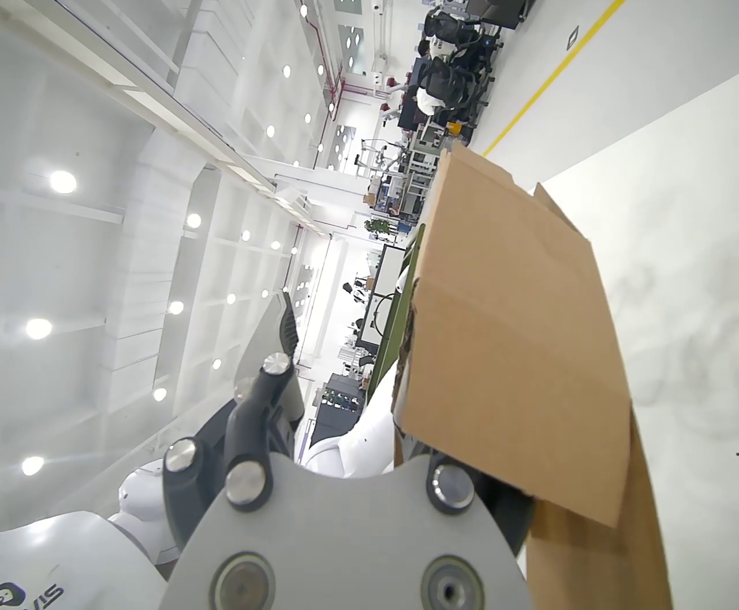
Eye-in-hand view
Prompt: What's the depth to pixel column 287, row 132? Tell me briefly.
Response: 5.91 meters or so.

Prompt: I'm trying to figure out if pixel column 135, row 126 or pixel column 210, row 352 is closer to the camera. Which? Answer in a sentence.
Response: Pixel column 135, row 126 is in front.

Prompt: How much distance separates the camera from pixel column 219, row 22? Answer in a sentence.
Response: It's 3.65 meters away.

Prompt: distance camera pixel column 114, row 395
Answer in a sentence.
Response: I'd say 3.52 meters.

